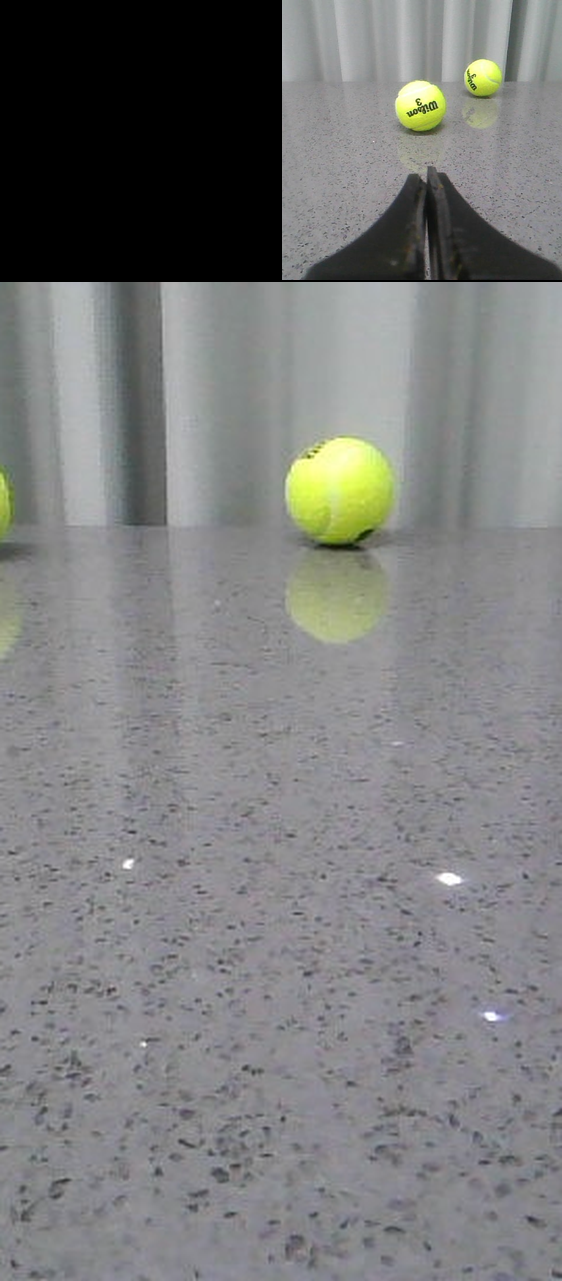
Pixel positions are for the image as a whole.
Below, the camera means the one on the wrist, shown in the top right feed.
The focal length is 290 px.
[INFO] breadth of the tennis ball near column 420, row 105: 6 centimeters
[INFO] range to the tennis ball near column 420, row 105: 35 centimeters
